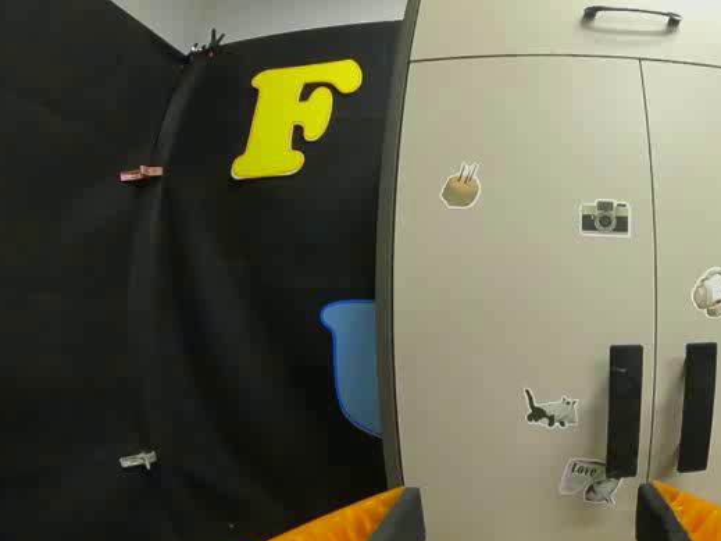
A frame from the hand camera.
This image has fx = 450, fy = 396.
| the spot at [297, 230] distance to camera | 0.929 m |
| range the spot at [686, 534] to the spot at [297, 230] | 0.895 m |
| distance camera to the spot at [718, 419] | 0.310 m |
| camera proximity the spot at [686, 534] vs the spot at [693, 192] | the spot at [686, 534] |
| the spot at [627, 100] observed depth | 0.370 m |
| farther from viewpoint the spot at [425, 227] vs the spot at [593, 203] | the spot at [425, 227] |
